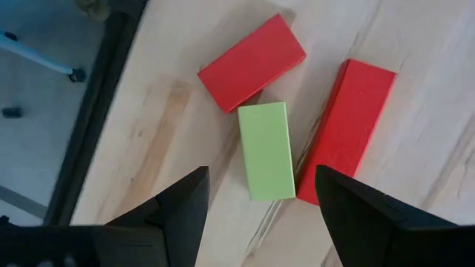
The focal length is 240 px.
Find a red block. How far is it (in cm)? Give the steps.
Pixel: (268, 52)
Opposite edges: (211, 93), (293, 34)
Size in the image = √((293 - 211)² + (93 - 34)²) = 101 px
True size ≈ 6.1 cm
Distance from the camera = focal length × true size / size in the image = 240 × 6.1 / 101 = 14.5 cm
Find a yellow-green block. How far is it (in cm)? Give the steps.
Pixel: (263, 118)
Opposite edges: (261, 105), (272, 200)
Size in the image = √((272 - 261)² + (200 - 105)²) = 96 px
True size ≈ 6.0 cm
Distance from the camera = focal length × true size / size in the image = 240 × 6.0 / 96 = 15.0 cm
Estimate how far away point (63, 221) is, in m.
0.193
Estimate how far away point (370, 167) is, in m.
0.163
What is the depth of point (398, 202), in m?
0.069
